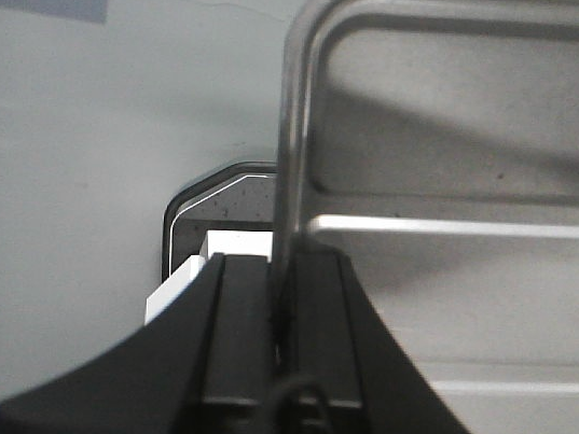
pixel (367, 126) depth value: 14.2 cm
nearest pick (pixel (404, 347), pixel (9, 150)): pixel (404, 347)
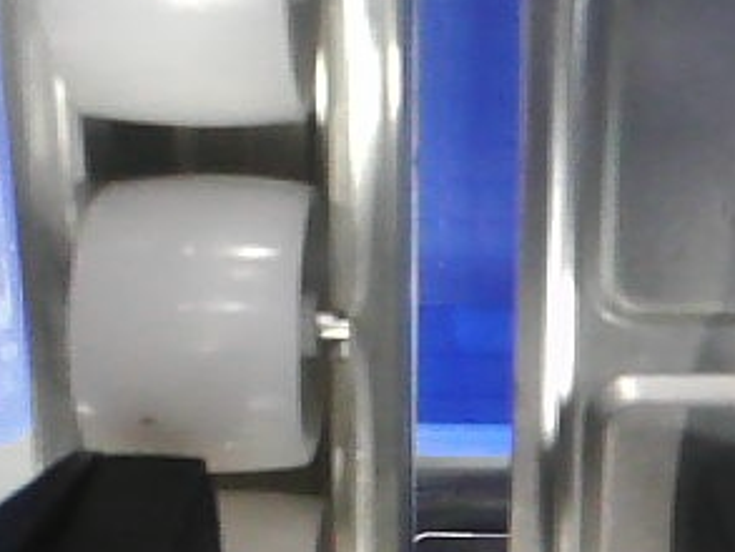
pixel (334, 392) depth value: 14.4 cm
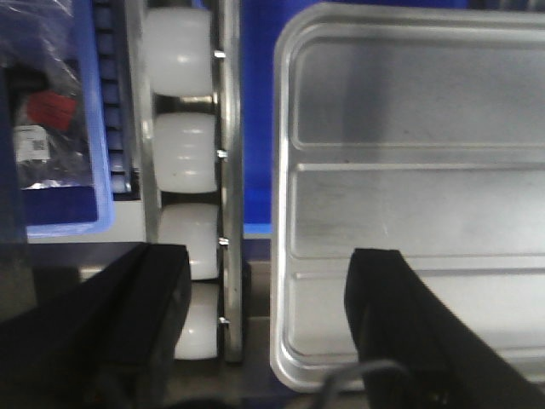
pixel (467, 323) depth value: 19.5 cm
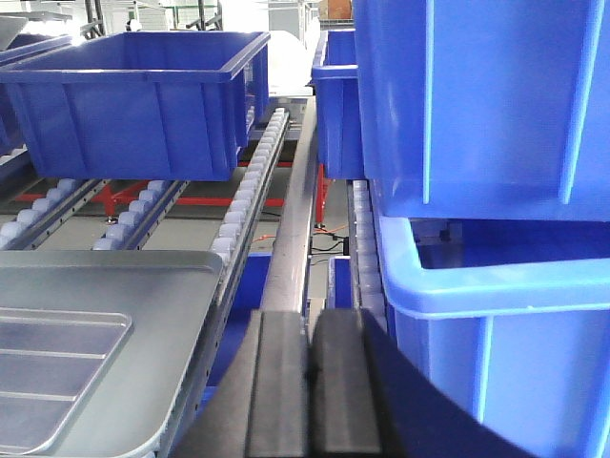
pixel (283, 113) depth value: 107.8 cm
